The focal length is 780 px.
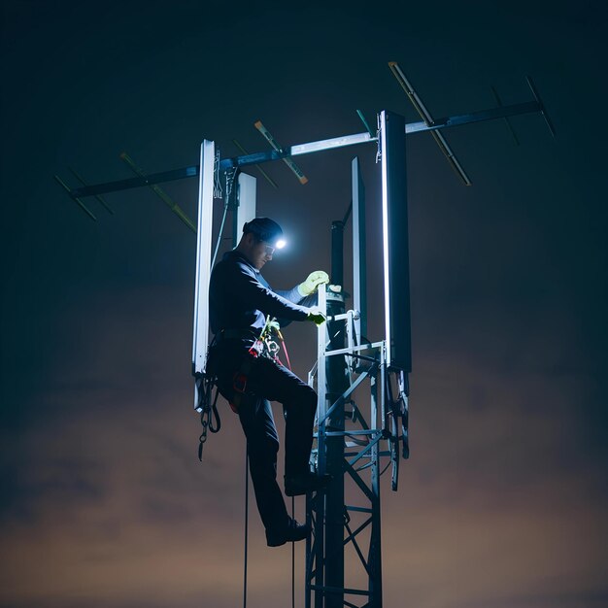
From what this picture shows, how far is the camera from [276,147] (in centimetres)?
1007

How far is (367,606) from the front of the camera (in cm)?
843

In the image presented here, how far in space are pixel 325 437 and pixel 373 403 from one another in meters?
0.80

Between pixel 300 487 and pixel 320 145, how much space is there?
14.7 ft

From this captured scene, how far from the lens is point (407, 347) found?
7.98m

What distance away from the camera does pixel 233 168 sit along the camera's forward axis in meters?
10.2

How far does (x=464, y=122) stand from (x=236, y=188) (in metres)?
2.99

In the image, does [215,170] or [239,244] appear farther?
[215,170]

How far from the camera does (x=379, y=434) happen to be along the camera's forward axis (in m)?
8.45

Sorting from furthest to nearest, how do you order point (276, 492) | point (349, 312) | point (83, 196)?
point (83, 196) → point (349, 312) → point (276, 492)

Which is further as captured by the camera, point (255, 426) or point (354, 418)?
point (354, 418)

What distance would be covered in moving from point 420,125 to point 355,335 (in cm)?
278

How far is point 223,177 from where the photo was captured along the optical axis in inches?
404

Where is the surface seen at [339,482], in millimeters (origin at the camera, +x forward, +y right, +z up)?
(8680, 393, -1976)

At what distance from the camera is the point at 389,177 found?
838cm

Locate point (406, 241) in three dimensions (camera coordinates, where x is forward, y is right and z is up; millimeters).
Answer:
(8320, 1089, 666)

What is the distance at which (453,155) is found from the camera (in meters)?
9.84

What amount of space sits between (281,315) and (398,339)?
1241 mm

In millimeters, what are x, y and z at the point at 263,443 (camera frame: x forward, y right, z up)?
(7609, -392, -1355)

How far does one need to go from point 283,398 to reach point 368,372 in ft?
4.48

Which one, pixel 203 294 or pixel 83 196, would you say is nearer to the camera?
pixel 203 294

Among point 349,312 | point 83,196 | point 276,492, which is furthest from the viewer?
point 83,196

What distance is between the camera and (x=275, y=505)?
24.4 feet
